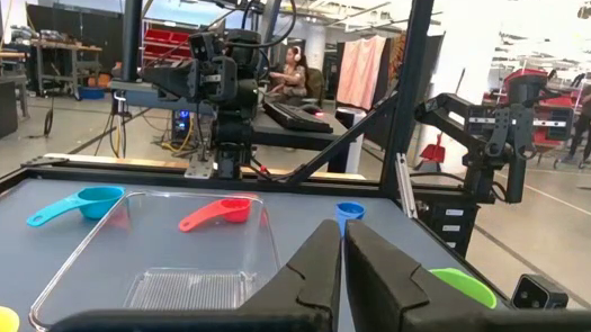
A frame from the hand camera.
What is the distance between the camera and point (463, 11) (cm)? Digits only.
412

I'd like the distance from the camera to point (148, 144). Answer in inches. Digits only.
158

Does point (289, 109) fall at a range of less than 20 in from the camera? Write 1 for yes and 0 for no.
0

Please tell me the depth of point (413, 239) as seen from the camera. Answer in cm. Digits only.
62

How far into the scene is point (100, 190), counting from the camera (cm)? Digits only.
60

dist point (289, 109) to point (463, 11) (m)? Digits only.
3.67

